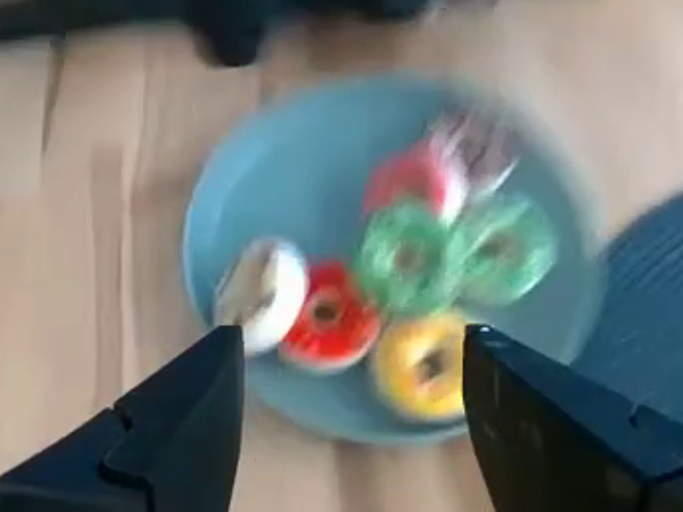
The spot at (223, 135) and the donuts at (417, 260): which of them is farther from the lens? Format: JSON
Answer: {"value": "spot at (223, 135)"}
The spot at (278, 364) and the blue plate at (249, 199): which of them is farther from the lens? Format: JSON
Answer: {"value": "blue plate at (249, 199)"}
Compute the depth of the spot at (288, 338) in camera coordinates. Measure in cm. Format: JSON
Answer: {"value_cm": 26.8}
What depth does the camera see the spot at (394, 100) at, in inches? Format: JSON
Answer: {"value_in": 13.2}
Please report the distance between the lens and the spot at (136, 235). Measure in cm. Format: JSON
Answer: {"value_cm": 31.1}
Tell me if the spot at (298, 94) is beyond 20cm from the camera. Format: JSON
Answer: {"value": true}
